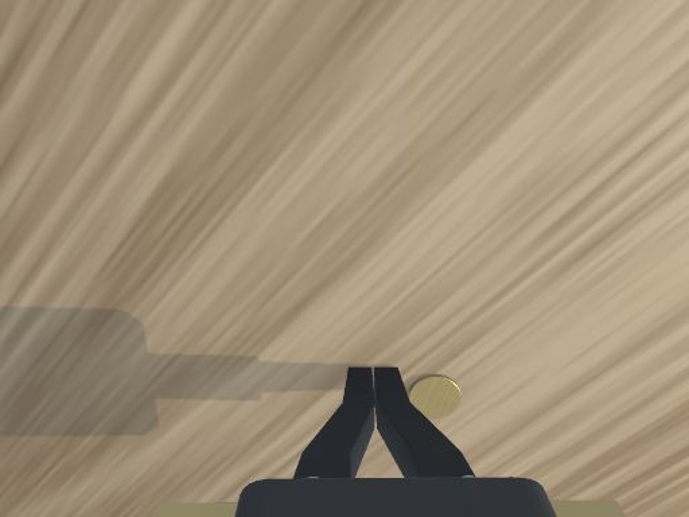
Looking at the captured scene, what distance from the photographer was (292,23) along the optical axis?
12.9 centimetres

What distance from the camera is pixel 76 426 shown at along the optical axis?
0.628ft

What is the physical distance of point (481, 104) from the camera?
0.14 meters

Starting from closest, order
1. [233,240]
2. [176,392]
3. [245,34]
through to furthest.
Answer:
[245,34] < [233,240] < [176,392]

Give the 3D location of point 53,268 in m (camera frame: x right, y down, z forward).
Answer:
(-0.098, 0.003, 0.163)

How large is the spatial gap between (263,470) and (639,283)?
154 mm

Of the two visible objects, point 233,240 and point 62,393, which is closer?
point 233,240

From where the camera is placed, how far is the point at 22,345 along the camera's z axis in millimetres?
177

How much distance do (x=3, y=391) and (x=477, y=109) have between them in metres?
0.20

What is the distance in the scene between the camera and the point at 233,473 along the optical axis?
0.20 metres

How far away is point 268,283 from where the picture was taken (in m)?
0.16

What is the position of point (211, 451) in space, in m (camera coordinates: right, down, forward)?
(-0.053, 0.077, 0.194)

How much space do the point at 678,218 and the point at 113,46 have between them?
0.17m

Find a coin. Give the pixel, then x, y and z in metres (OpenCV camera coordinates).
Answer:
[435,395], at (0.032, 0.049, 0.174)

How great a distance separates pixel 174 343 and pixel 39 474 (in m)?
0.10

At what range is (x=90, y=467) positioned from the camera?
0.20 m

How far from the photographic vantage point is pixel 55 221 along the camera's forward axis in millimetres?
156

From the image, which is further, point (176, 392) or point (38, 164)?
point (176, 392)
